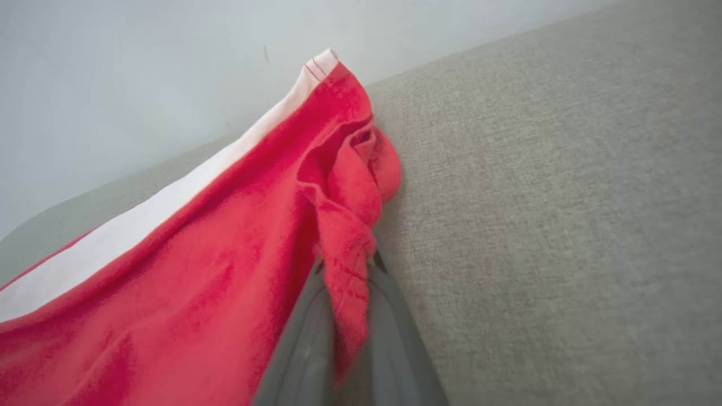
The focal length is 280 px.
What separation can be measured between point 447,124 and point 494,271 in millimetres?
65

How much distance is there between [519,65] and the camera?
0.124 metres

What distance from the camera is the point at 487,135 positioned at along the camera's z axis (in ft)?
0.341

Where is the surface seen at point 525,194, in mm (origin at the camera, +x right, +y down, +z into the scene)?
(52, -3, 85)

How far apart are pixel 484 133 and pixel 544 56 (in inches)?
2.32

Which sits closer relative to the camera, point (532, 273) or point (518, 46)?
point (532, 273)

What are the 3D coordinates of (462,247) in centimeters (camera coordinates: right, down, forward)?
(3.1, 1.3, 8.1)

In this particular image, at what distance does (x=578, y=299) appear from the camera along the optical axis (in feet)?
0.216

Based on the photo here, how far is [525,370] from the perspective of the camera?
6.0 centimetres

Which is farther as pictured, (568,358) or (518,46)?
(518,46)

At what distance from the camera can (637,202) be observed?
75mm

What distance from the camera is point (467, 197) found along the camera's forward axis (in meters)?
0.091

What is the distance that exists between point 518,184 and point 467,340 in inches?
2.03

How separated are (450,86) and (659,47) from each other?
89mm

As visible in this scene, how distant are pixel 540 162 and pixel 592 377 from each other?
0.205 feet

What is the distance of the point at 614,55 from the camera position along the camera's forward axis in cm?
11.2

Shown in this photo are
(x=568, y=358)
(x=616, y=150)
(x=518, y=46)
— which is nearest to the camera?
(x=568, y=358)

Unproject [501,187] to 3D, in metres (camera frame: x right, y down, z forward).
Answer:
(0.047, -0.005, 0.089)

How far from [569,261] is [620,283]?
1.1 centimetres

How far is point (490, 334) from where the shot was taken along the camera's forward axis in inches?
2.60

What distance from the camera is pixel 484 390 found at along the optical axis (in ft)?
0.197

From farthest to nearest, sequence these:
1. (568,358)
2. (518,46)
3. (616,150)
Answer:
(518,46) > (616,150) > (568,358)
